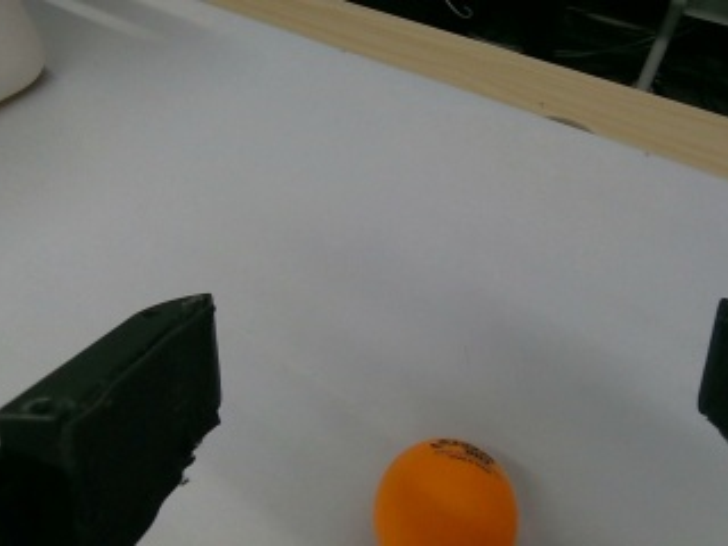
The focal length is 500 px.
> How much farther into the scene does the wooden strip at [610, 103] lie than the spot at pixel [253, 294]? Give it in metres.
0.090 m
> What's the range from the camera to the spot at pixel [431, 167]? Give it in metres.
0.247 m
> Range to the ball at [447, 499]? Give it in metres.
0.128 m
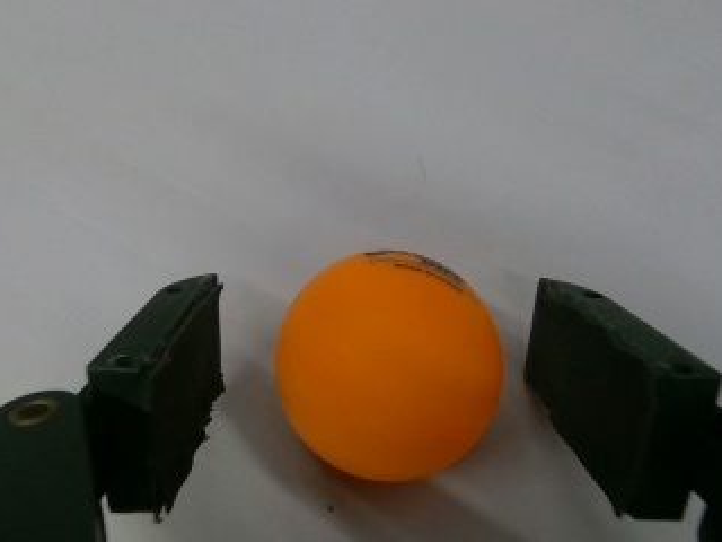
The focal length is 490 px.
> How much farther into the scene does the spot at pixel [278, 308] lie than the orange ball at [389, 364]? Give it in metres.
0.036 m
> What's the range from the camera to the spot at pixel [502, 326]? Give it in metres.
0.113 m
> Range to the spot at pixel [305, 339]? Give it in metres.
0.083 m
